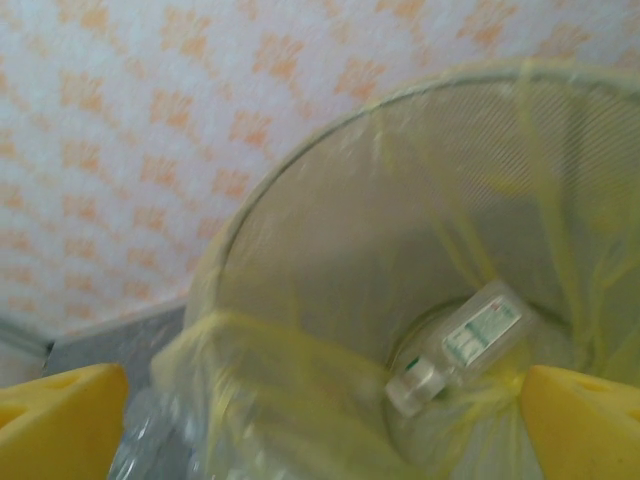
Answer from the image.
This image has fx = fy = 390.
Say the depth of the bottle at pixel (x=490, y=324). Use meters.
=> 0.366 metres
